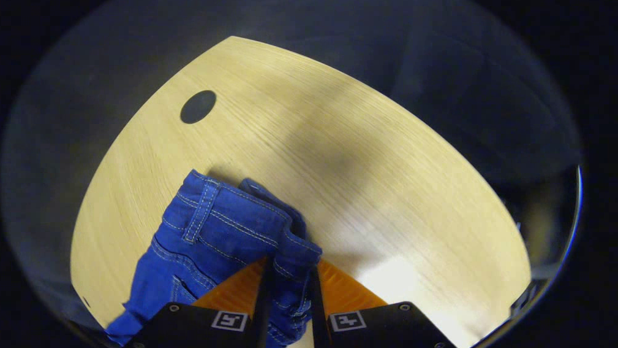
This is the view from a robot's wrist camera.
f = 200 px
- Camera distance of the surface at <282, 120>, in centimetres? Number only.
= 17.6
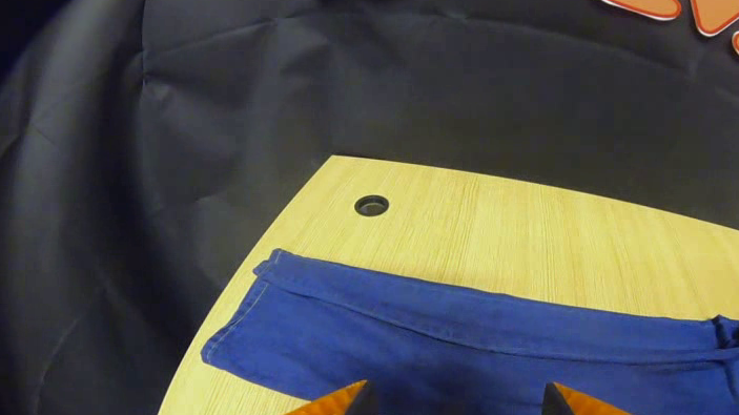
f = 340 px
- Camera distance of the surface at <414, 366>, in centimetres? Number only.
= 31.1
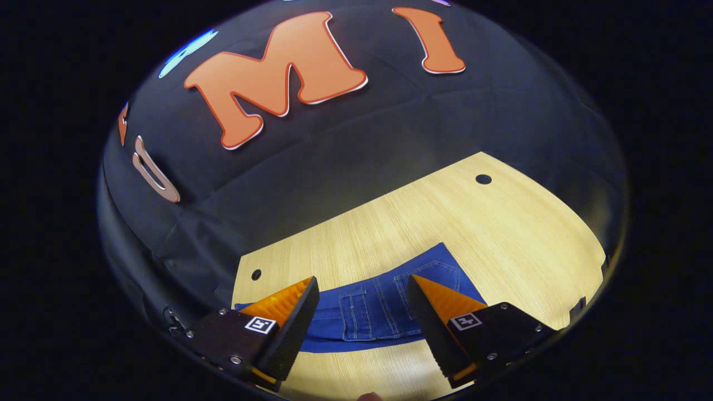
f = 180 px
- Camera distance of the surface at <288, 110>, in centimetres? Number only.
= 30.5
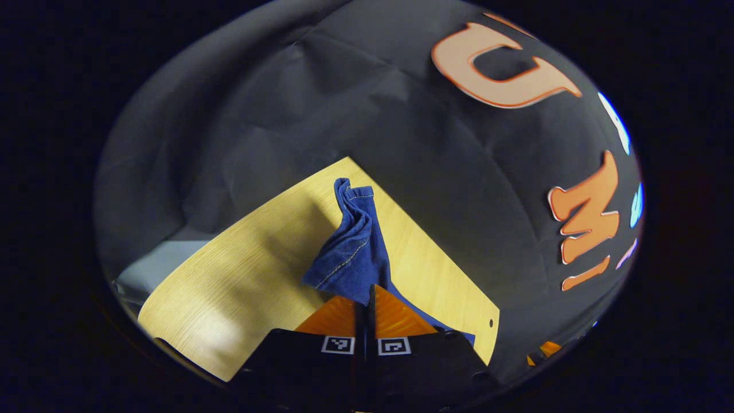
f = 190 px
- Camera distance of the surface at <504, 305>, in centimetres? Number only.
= 61.7
